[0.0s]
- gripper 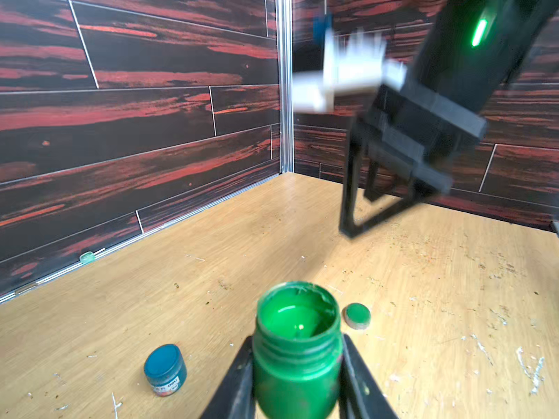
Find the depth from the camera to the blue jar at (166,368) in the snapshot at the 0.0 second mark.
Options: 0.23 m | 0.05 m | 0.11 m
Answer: 0.23 m
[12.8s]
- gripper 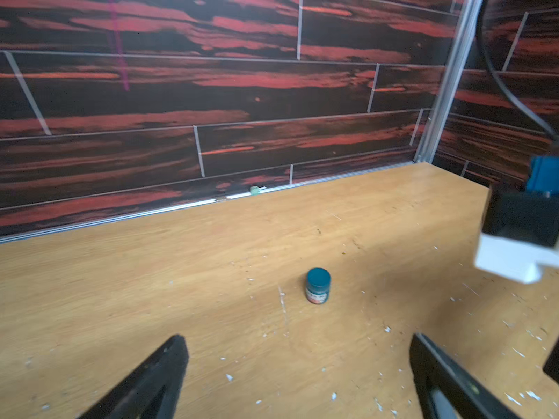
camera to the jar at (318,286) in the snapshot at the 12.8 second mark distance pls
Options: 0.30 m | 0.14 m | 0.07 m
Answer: 0.30 m
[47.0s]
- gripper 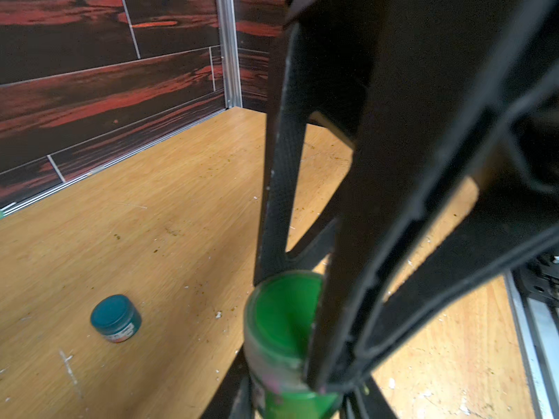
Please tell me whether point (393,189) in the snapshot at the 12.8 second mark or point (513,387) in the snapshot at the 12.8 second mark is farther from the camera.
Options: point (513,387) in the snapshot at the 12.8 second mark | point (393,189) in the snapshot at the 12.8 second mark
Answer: point (393,189) in the snapshot at the 12.8 second mark
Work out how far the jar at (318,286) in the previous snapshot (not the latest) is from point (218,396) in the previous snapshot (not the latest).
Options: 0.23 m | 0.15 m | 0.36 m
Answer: 0.15 m
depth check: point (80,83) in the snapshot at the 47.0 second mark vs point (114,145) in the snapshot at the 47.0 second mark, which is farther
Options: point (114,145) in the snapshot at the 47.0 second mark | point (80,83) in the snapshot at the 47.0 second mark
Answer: point (114,145) in the snapshot at the 47.0 second mark
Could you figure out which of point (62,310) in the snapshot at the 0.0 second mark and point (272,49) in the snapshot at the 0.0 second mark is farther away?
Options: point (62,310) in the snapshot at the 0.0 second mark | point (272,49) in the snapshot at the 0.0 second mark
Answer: point (272,49) in the snapshot at the 0.0 second mark
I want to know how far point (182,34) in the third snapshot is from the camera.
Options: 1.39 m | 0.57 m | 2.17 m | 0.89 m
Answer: 0.57 m
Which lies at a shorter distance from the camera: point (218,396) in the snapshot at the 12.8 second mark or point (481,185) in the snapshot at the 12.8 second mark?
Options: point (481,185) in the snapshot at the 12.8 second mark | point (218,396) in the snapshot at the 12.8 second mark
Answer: point (218,396) in the snapshot at the 12.8 second mark
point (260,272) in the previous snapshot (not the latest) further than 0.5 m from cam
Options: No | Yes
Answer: No
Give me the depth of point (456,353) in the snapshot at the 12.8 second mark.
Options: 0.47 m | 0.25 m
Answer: 0.25 m
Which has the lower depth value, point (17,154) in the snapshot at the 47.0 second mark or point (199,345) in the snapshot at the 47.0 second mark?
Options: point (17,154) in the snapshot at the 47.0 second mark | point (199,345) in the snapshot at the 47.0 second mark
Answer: point (199,345) in the snapshot at the 47.0 second mark
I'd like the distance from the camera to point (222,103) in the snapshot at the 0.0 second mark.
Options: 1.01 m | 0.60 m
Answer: 0.60 m
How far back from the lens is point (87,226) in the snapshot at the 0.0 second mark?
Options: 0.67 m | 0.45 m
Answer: 0.45 m
